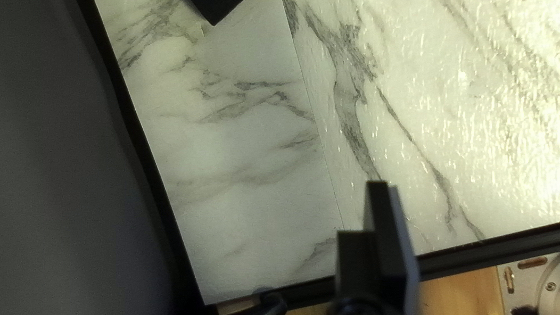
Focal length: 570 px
**depth from camera for the point at 496,56
[cm]**
Estimated at 50.6 cm.

**Can you estimate how far the point at 293,276 is from the point at 337,84 in cm?**
Best guess: 19.2 cm.

**The point at 337,84 is less than 100 cm from camera, true?**
Yes

**Is the point at 293,276 or the point at 542,12 the nearer one?**
Going with the point at 542,12.

**Estimate the camera's range to the point at 54,124. [cm]**
Maybe 45.1 cm.

**Compute the depth of the point at 507,60 in camera coordinates. [cm]**
50.6 cm or so.

**Say the depth of the point at 118,240. [cm]**
Around 50.1 cm.

**what's the real distance the point at 496,56 to the point at 507,60
[cm]**
I'd say 1.0 cm.

